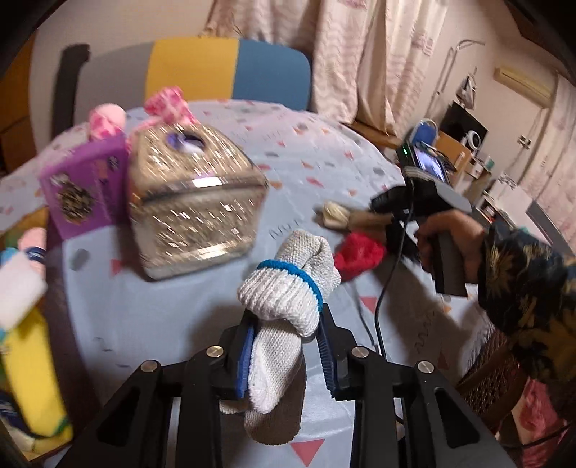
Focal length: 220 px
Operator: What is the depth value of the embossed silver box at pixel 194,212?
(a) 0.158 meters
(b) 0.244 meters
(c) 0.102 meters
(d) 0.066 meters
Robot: (a)
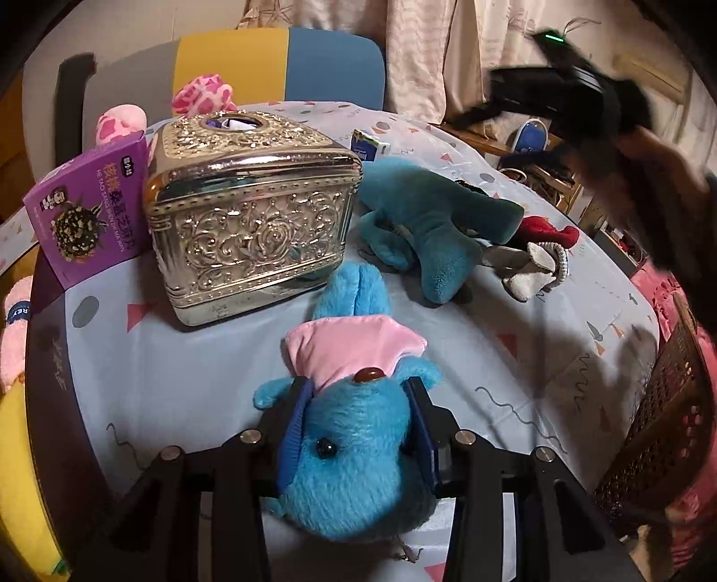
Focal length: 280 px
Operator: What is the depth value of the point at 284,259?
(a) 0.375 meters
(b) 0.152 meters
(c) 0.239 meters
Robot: (b)
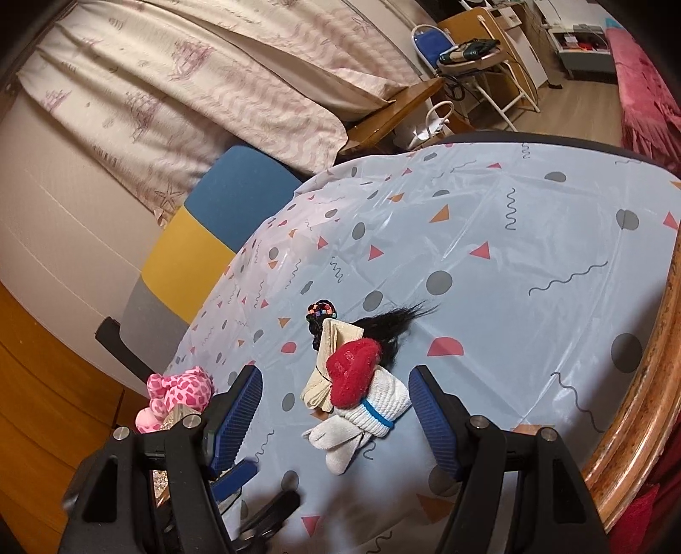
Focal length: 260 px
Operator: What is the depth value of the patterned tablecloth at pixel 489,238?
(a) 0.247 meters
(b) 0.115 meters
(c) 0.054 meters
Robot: (a)
